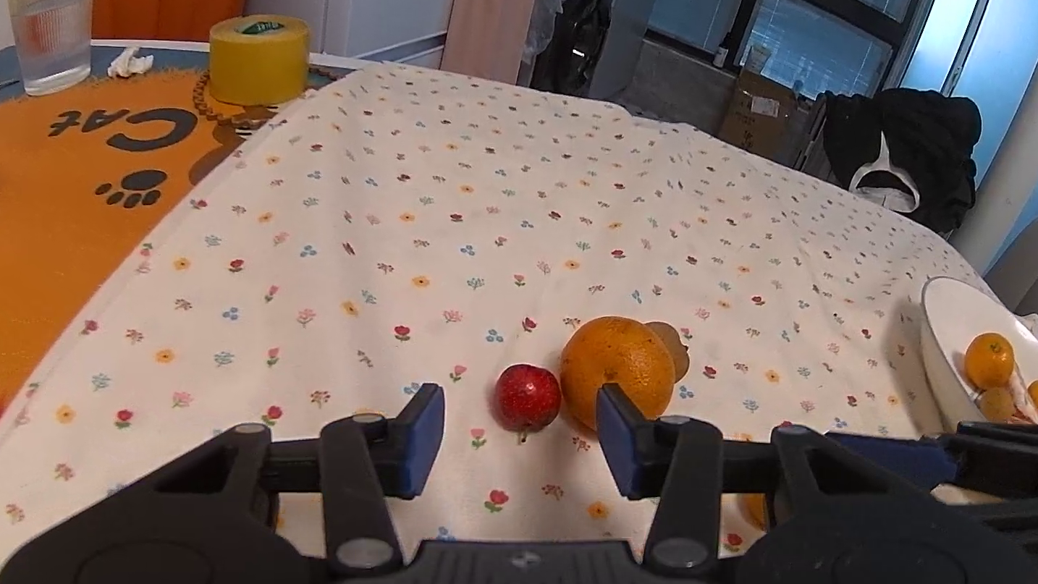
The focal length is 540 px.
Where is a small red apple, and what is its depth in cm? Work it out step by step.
Pixel: (526, 390)
Opposite edges: (495, 400), (561, 400)
Size in pixels = 561 - 495 = 66 px
Actual size ~ 2.3 cm
Depth = focal length * actual size / size in pixels = 540 * 2.3 / 66 = 18.8 cm
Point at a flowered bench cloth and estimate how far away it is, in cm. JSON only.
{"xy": [418, 226], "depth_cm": 26.8}
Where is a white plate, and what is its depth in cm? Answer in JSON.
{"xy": [956, 311], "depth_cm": 29.9}
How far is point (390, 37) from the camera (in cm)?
92.3
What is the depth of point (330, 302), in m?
0.19
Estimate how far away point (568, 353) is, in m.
0.19
